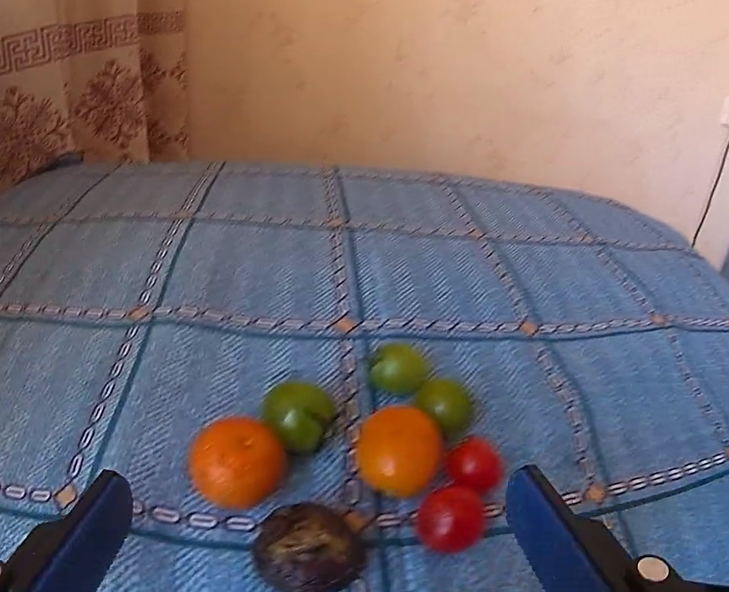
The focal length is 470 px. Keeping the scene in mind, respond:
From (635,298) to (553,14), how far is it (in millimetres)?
900

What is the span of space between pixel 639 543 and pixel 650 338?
0.176 m

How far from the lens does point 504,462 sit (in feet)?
0.703

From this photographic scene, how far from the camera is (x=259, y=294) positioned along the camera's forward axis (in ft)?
0.964

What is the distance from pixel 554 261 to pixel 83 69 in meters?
0.682

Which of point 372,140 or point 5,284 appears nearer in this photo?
point 5,284

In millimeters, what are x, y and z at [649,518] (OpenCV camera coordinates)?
(154, 111, 190)

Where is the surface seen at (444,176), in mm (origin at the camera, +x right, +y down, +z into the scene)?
(95, -140, 528)

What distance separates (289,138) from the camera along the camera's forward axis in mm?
1066

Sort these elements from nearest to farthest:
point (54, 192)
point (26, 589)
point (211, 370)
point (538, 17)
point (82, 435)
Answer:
point (26, 589)
point (82, 435)
point (211, 370)
point (54, 192)
point (538, 17)

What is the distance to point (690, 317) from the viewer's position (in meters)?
0.338

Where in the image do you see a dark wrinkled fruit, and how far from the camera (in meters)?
(311, 549), 0.147 meters

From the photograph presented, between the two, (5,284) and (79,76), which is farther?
(79,76)

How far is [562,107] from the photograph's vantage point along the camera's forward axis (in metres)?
1.034

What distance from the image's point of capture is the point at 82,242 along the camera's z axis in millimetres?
315

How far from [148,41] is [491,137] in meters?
0.824

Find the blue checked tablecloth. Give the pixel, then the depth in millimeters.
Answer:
[248,264], 319 millimeters

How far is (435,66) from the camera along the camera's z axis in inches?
38.66

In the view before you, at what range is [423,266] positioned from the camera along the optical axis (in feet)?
1.137
